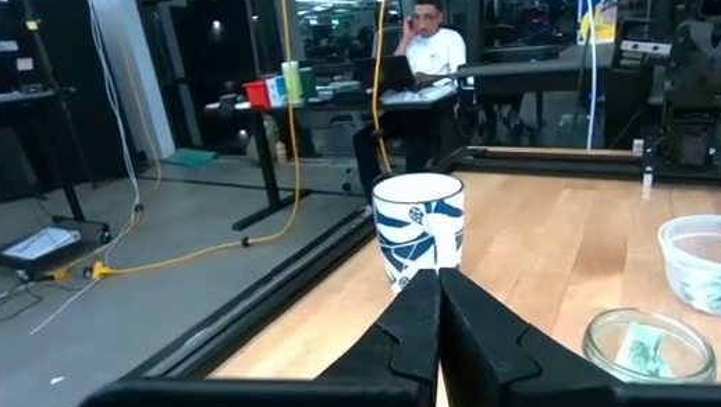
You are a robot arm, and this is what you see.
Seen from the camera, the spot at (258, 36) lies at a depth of 3.86 m.
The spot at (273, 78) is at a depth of 2.44 m.
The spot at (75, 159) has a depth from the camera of 4.06 m.
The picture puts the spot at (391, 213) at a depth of 0.39 m.
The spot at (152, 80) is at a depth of 4.41 m.
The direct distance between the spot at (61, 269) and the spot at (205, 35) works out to 2.41 m.
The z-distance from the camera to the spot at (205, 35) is 4.14 m.
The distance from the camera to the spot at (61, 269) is 2.68 m.
